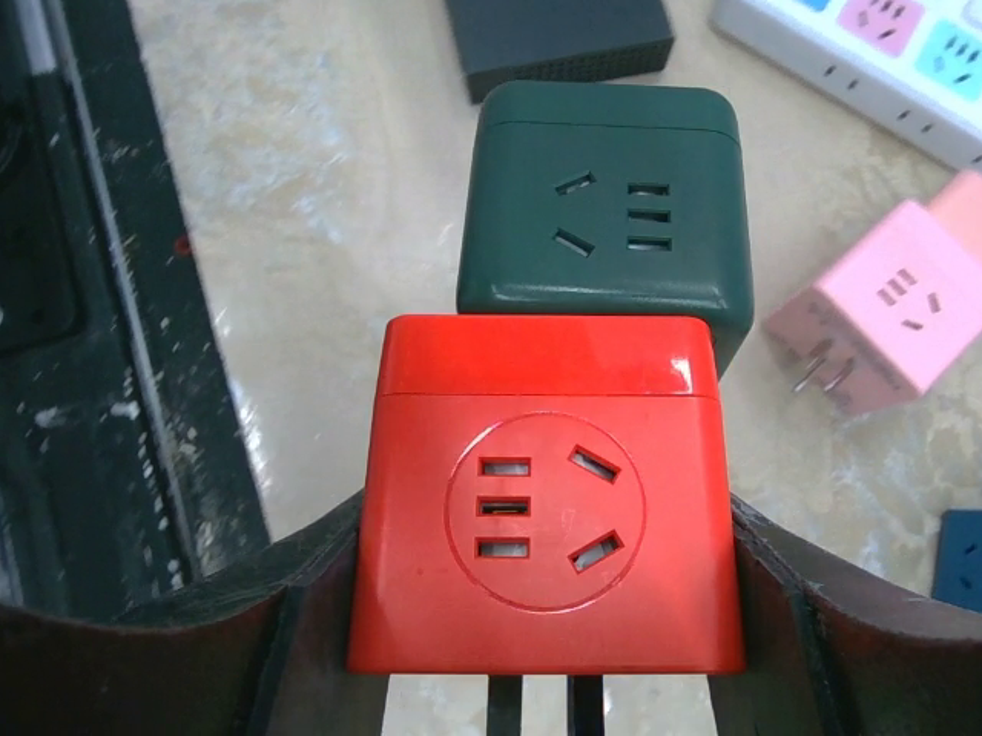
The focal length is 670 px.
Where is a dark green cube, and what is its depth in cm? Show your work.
Location: (606, 230)
Endpoints: (468, 202), (748, 236)
Apparent size = sqrt((748 - 468)^2 + (236 - 202)^2) = 282 px
Actual size: about 5.5 cm
Depth = focal length * actual size / apparent size = 670 * 5.5 / 282 = 13.1 cm
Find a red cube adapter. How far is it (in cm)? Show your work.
Location: (548, 560)
Endpoints: (365, 495), (728, 495)
Apparent size = 728 - 365 = 363 px
Actual size: about 5.8 cm
Depth = focal length * actual size / apparent size = 670 * 5.8 / 363 = 10.7 cm
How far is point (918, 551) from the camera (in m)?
0.30
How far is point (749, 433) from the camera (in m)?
0.30
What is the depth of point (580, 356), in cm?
11.6
